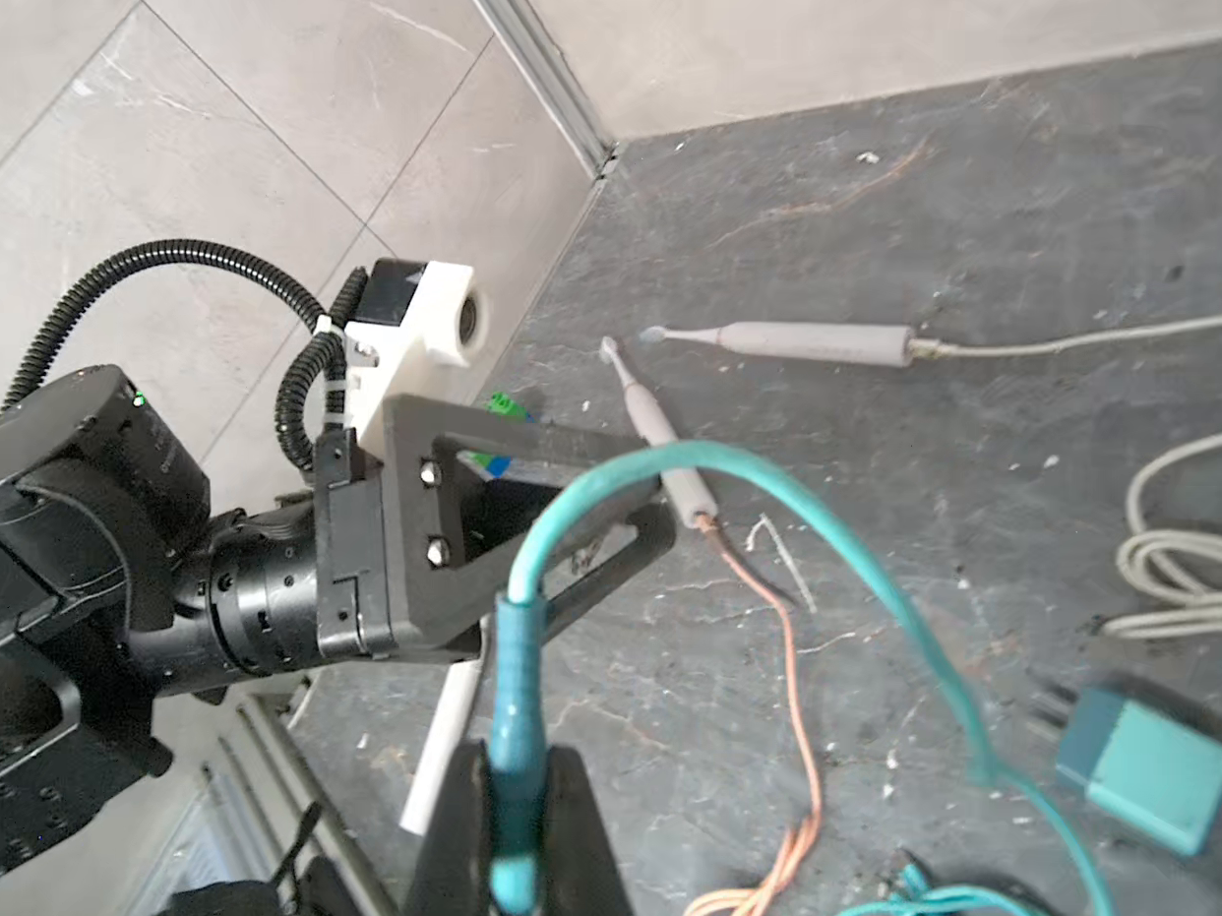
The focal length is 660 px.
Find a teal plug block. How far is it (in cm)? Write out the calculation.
Position in the image: (1136, 762)
Edge pixels: (1117, 818), (1168, 717)
Span in pixels = √((1168 - 1117)² + (818 - 717)²) = 113 px
True span ≈ 4.2 cm
Depth = focal length · true span / span in pixels = 660 · 4.2 / 113 = 24.5 cm
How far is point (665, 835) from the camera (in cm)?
37.4
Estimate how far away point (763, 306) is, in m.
0.53
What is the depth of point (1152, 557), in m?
0.30
